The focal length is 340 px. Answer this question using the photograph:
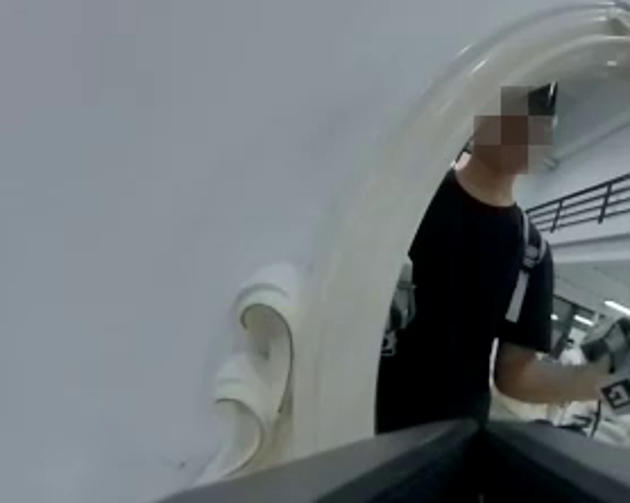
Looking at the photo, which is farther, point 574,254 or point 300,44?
point 574,254

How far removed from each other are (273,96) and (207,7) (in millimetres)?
96

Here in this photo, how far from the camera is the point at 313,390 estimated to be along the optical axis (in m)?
0.203

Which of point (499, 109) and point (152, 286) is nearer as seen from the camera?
point (499, 109)

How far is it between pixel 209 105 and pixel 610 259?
156.91 inches

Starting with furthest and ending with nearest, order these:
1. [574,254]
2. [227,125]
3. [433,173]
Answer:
[574,254] > [227,125] > [433,173]

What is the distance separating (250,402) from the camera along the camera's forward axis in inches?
8.32

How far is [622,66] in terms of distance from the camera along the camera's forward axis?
20.7 centimetres

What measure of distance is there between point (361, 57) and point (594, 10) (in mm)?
210

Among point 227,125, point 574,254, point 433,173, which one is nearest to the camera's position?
point 433,173

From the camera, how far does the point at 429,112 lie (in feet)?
0.665

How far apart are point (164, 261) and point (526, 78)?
0.944ft

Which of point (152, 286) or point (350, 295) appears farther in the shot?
point (152, 286)

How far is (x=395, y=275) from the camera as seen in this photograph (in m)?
0.204

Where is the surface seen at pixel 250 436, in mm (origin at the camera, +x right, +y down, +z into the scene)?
(-47, 115, 217)

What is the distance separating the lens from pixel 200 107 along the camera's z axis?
0.247 metres

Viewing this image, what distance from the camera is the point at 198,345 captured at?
0.253 meters

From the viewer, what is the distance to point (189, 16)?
250 mm

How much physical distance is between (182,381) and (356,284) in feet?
0.497

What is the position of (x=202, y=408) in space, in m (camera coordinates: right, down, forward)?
(-0.087, 0.111, 0.255)

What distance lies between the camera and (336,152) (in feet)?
0.769

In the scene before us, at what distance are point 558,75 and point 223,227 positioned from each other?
278mm

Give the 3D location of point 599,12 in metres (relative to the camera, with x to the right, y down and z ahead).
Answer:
(0.217, -0.217, 0.186)
